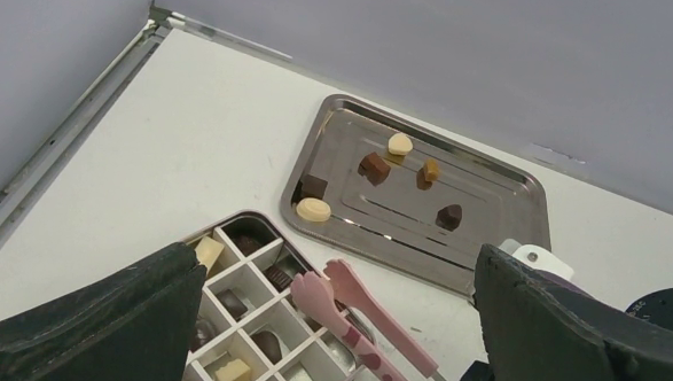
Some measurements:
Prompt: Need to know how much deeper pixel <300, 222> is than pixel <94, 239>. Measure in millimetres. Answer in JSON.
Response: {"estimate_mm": 79}

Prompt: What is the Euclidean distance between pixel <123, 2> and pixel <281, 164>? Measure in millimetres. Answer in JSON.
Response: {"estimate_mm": 302}

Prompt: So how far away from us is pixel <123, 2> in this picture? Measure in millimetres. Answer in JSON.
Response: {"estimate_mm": 651}

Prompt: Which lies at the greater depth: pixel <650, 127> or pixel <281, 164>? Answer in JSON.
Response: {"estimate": "pixel <650, 127>"}

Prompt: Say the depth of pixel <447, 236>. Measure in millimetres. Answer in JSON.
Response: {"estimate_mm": 610}

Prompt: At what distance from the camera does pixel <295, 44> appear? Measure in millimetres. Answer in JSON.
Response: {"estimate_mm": 751}

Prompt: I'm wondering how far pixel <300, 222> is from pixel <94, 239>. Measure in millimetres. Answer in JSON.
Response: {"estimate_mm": 206}

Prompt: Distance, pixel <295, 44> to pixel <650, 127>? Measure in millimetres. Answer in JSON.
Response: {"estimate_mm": 554}

